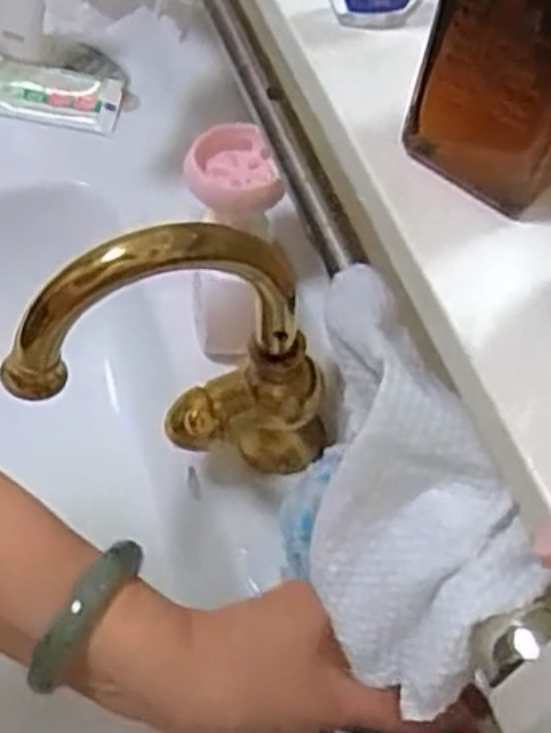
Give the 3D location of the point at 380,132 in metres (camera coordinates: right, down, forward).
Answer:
(0.033, -0.075, 0.286)

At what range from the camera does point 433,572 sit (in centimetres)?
29.4

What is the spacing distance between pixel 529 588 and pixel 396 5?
0.197 metres

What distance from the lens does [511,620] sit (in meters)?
0.285

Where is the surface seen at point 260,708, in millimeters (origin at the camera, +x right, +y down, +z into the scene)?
(-6, 129, 355)

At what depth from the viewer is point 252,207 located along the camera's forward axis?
539 mm

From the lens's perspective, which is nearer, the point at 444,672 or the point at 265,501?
the point at 444,672

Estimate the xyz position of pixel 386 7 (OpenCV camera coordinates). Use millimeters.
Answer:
(39, -126, 312)

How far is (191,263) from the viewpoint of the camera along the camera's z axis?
442 mm

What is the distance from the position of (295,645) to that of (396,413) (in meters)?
0.128

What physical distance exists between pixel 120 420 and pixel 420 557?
18.03 inches

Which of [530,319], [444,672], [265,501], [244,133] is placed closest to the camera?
[530,319]

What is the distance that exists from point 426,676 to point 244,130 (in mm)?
368

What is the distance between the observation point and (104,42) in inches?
31.25

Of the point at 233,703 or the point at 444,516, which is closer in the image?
the point at 444,516

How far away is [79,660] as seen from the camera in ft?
1.141

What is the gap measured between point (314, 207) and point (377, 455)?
0.126 meters

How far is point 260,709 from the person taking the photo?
355mm

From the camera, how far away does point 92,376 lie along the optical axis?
2.361 feet

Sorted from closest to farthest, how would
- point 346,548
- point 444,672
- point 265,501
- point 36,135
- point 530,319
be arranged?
point 530,319 → point 444,672 → point 346,548 → point 265,501 → point 36,135

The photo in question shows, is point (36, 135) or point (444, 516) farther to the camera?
point (36, 135)

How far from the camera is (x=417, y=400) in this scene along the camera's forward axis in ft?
0.956

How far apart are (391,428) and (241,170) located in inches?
12.42
